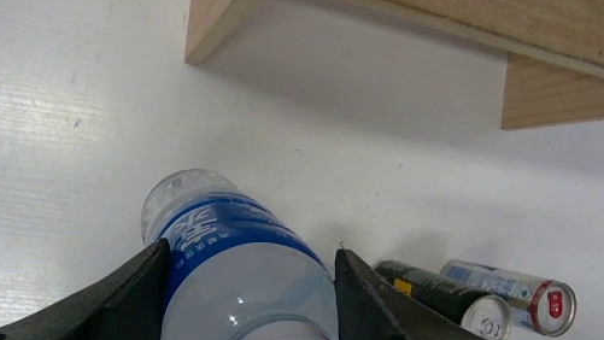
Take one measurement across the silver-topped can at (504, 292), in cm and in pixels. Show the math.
True size ≈ 13.7 cm
Edges: (442, 271), (575, 316)
Apparent size = sqrt((575 - 442)^2 + (316 - 271)^2) = 140 px
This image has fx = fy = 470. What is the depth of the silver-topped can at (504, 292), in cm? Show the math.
Depth = focal length * true size / apparent size = 470 * 13.7 / 140 = 46.0 cm
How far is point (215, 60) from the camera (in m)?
0.442
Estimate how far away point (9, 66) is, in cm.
38.3
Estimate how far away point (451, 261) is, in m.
0.552
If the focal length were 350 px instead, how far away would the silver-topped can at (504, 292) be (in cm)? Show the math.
Depth = focal length * true size / apparent size = 350 * 13.7 / 140 = 34.2 cm
